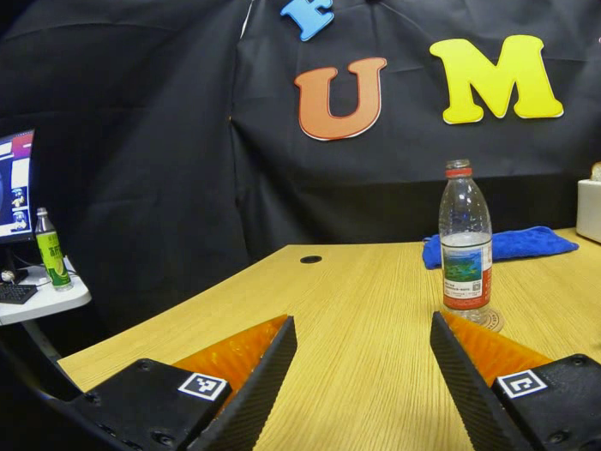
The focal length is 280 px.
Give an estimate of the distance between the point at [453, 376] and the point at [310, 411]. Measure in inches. 6.1
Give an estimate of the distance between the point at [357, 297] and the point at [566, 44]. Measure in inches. 38.7
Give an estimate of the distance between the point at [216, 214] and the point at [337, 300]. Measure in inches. 23.0
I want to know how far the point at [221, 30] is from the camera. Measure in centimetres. 79.1
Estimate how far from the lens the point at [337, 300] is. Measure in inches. 15.8
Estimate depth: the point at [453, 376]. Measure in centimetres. 9.0
